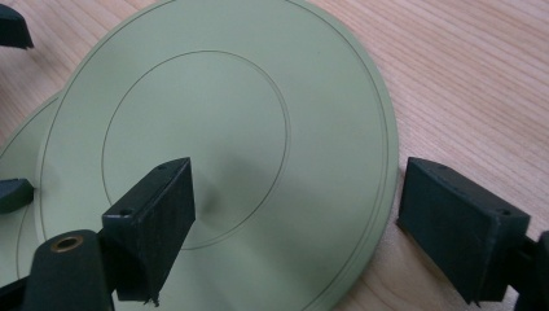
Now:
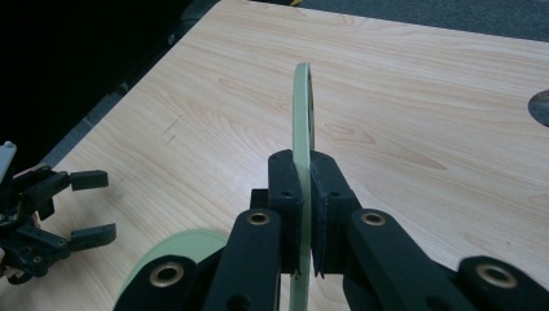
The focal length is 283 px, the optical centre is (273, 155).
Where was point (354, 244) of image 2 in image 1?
on the gripper
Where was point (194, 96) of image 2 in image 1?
out of view
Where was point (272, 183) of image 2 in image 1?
on the gripper
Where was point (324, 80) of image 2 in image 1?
out of view
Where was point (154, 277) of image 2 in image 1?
on the gripper
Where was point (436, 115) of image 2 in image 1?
out of view
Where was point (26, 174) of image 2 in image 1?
out of view
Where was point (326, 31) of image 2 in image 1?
out of view
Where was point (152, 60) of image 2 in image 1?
out of view
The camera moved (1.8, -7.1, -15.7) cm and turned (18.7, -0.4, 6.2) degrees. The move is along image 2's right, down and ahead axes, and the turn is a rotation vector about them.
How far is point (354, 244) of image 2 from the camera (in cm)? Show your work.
Match in image 1: it moves with the camera, so can't triangulate
Depth by eye: about 6.8 cm
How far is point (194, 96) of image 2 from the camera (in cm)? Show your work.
Match in image 1: out of view, so can't triangulate
Depth by eye: about 43.1 cm
